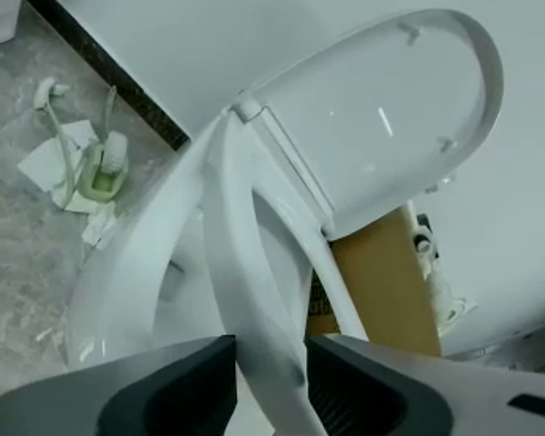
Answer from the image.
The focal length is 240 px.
Tell me how far into the scene the surface at (299, 161) sits, measured from the camera. Answer in meters. Return JSON.
Answer:
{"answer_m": 0.493}
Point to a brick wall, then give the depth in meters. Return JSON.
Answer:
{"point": null, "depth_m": null}
depth check: the surface at (444, 289) vs the lid at (397, 117), which is farther
Return JSON.
Answer:
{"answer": "surface at (444, 289)"}
